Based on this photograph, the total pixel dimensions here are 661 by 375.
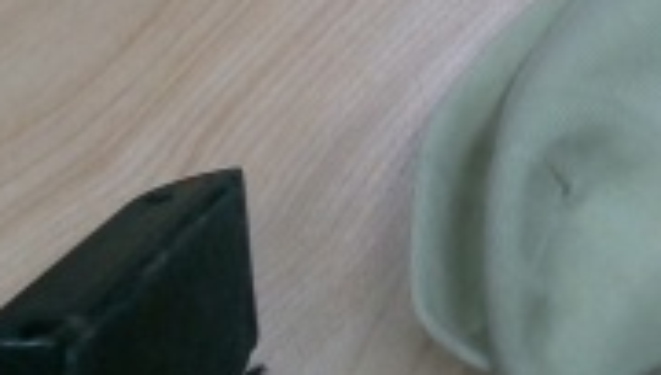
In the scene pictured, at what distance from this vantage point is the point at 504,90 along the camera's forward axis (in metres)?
0.166

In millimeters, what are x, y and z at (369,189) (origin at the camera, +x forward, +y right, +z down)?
(166, 8, 0)

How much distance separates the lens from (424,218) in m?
0.158

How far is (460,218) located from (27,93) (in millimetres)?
101

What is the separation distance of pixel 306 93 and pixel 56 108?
54 mm

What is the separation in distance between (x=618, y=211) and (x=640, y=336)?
0.106ft

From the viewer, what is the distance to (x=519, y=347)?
133 mm

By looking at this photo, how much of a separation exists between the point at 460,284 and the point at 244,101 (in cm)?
6.4

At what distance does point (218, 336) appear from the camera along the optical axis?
9.4cm

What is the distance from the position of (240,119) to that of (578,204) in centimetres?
7.4

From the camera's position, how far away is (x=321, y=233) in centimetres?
16.4

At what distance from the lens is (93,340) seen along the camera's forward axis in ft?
0.234

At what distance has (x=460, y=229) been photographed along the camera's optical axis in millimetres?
155

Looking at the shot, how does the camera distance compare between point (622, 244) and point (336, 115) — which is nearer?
point (622, 244)

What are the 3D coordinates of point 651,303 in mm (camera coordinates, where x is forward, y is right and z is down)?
(143, 61, 22)

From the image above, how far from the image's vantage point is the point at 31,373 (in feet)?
0.230

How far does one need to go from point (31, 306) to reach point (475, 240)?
9.2 centimetres

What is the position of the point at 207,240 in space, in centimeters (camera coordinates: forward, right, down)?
(9.1, -1.3, 0.6)

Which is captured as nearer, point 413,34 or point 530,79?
point 530,79

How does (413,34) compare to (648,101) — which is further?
(413,34)

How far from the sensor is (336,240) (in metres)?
0.163
